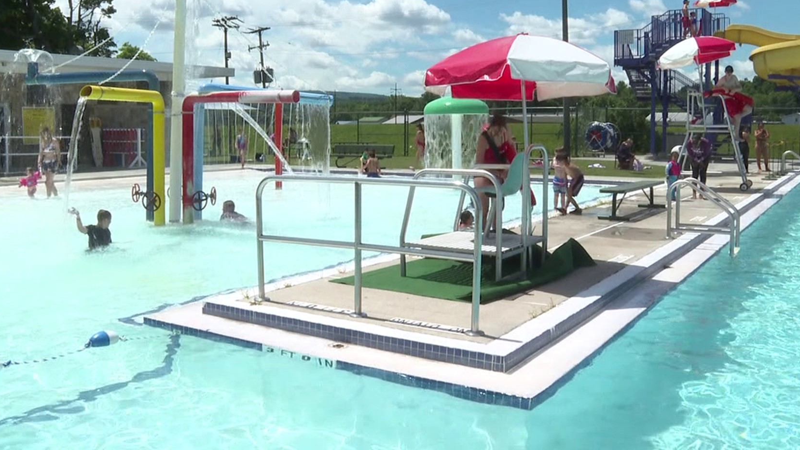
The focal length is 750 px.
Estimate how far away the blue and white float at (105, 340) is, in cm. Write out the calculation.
Endpoints: (85, 344), (120, 338)
Physical size ~ 27.3 cm
Apparent size = sqrt((120 - 85)**2 + (344 - 338)**2) = 36 px
Depth = focal length * physical size / apparent size = 750 * 27.3 / 36 = 568.8 cm
